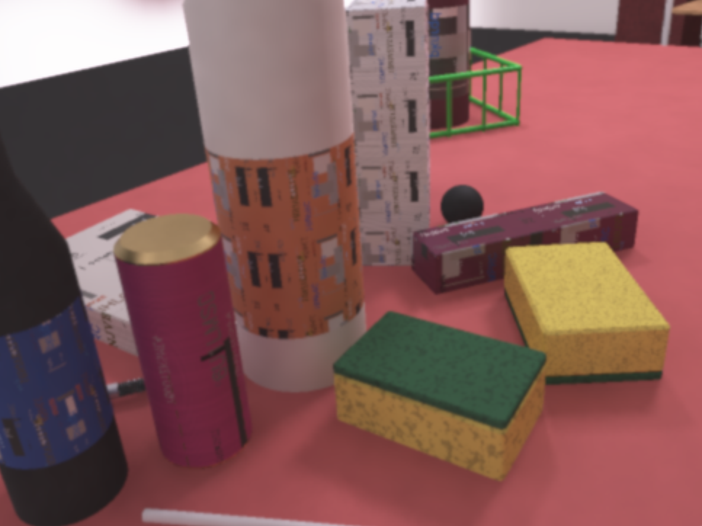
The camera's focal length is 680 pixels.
> please estimate depth for the can at [185, 337]
Estimated at 13.2 inches.
> Give the depth of the box at [489, 239] relative to the camera.
Looks like 20.8 inches.
> Is the spot at [561, 111] farther from the camera than the spot at [643, 361]?
Yes
> depth from camera for the spot at [416, 175]
It's about 21.0 inches away.
> Given the spot at [647, 417] and the spot at [535, 510], return the one farther from the camera.
It would be the spot at [647, 417].
> From the box at [489, 239], how far is the spot at [67, 413]?
Approximately 12.9 inches.
